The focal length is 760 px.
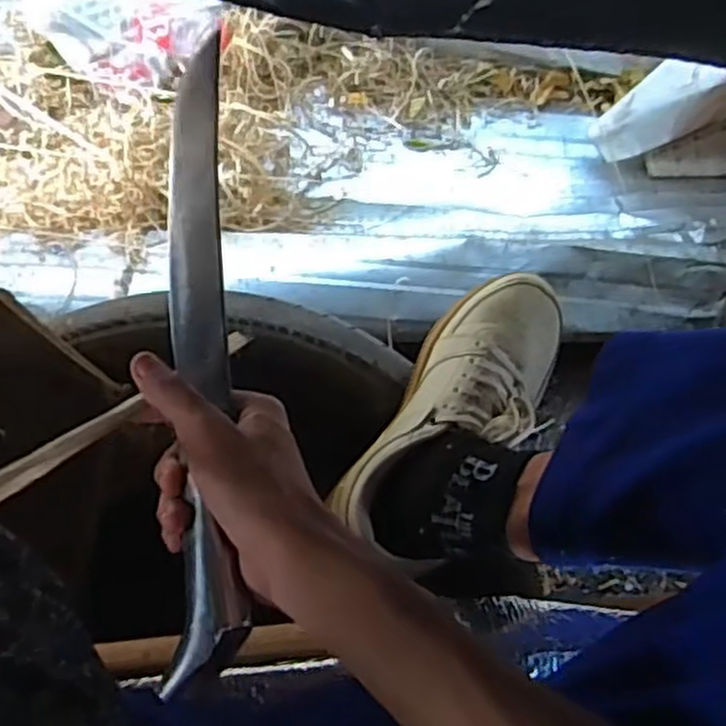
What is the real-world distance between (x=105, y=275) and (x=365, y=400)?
417 millimetres

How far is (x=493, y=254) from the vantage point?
0.922 metres

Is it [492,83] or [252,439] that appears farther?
[492,83]

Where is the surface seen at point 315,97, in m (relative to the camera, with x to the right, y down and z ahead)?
(-0.063, -0.349, 1.001)

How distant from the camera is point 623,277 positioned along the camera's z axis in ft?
3.037

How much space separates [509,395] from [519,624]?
165 millimetres

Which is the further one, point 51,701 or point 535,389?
point 535,389

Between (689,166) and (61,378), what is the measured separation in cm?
83.9

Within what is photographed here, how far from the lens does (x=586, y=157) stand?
104.4 centimetres

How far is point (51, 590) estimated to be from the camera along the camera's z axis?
0.386 meters

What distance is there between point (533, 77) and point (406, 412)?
0.688m

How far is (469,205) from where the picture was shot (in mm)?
1001

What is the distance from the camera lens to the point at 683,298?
0.942 m

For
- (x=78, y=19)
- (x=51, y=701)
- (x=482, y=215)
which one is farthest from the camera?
(x=482, y=215)

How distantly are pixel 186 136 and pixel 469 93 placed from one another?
66.3 cm

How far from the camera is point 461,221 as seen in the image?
990 millimetres

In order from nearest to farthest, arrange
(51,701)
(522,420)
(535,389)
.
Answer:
(51,701) → (522,420) → (535,389)

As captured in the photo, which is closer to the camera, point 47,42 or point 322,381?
point 322,381

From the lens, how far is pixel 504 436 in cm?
52.3

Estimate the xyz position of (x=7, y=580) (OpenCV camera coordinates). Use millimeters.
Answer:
(-174, 107, 374)

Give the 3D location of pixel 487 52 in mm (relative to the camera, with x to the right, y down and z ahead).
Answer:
(170, -422, 1039)

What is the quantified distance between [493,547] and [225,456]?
209mm

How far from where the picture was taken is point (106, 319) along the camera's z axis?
0.638 meters
